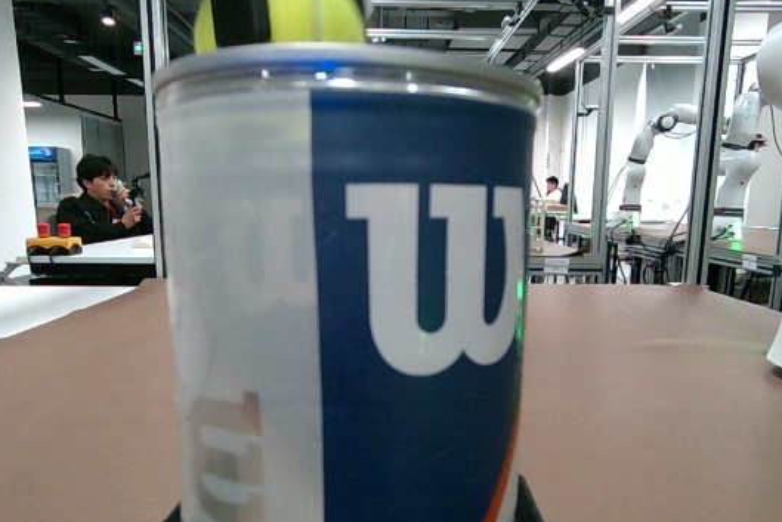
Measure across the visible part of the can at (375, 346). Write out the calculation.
True size ≈ 6.2 cm
Endpoints: (175, 346), (521, 346)
Size in the image = 521 − 175 = 346 px
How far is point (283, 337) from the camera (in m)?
0.09
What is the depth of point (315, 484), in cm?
9.3
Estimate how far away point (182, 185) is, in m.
0.09
